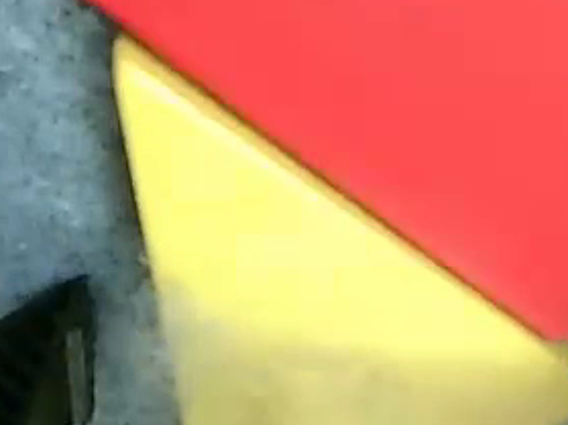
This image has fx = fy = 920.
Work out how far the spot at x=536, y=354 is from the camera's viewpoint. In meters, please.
0.105 m.

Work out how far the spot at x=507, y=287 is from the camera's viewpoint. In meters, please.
0.100 m.

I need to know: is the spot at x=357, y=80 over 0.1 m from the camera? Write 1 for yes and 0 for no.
0

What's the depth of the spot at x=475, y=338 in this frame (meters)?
0.103 m.

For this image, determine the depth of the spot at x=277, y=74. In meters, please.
0.085 m.

